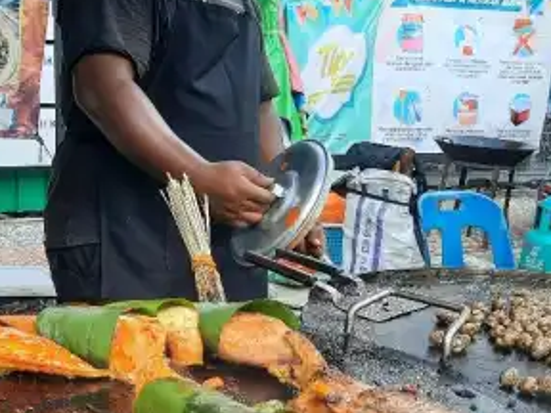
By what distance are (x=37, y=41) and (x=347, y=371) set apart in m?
5.34

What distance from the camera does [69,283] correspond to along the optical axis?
2986mm

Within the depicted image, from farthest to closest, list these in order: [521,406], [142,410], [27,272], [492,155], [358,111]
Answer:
[358,111]
[492,155]
[27,272]
[521,406]
[142,410]

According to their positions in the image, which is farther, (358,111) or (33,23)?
(358,111)

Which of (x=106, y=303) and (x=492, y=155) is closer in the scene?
(x=106, y=303)

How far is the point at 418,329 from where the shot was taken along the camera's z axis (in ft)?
8.78

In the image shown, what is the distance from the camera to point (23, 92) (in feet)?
21.7

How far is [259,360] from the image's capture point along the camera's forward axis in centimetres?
186

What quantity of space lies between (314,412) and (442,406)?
0.30 metres

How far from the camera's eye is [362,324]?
257 centimetres

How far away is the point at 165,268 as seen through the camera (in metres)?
2.95

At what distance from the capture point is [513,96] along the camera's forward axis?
11.0m

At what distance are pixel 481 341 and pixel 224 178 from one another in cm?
87

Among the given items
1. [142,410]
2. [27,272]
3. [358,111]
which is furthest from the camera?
[358,111]

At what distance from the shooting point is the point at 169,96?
9.68ft

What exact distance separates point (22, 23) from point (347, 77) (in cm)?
396

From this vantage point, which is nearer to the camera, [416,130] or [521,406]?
[521,406]

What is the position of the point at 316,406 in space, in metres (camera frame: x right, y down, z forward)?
(0.07, 0.34, 1.53)

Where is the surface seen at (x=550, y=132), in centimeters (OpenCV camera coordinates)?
(360, -94, 1265)

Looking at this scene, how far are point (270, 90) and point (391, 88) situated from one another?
668cm

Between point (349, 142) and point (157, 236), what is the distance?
6.85m

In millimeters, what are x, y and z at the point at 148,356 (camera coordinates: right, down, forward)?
(-251, 297, 1738)

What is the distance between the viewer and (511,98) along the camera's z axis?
10993 millimetres
